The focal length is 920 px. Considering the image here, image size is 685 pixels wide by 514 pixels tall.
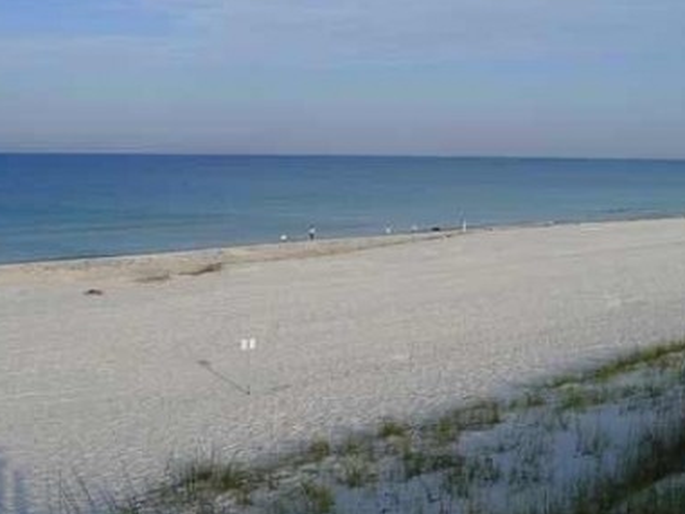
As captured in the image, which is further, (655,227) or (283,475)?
(655,227)

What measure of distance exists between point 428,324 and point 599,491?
10.3 meters

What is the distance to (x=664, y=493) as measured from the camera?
517 cm

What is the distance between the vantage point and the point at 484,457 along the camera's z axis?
7.21 meters

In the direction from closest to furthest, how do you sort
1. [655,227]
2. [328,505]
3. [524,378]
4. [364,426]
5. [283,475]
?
[328,505], [283,475], [364,426], [524,378], [655,227]

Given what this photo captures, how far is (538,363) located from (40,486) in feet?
21.6

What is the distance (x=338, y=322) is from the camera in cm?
1641

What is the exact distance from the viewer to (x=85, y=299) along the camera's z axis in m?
20.8

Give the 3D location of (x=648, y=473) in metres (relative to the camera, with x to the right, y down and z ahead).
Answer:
(1.95, 1.38, 5.82)

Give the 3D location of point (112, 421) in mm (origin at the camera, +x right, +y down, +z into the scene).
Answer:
(-2570, 1840, 10304)

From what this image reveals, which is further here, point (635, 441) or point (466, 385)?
point (466, 385)

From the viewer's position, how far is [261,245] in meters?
36.7

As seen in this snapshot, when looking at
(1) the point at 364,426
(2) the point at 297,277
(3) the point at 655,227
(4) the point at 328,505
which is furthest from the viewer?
(3) the point at 655,227

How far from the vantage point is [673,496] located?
5.05 m

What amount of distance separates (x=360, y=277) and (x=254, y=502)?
16.8 meters

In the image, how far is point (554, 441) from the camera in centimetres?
741

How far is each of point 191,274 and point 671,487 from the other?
70.1ft

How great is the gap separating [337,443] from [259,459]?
776 millimetres

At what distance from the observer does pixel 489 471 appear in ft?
22.1

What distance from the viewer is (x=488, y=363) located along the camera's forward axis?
12.3 m

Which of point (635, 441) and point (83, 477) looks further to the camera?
point (83, 477)

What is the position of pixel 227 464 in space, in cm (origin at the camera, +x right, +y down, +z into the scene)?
(-103, 186, 825)

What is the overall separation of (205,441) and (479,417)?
2.76 meters
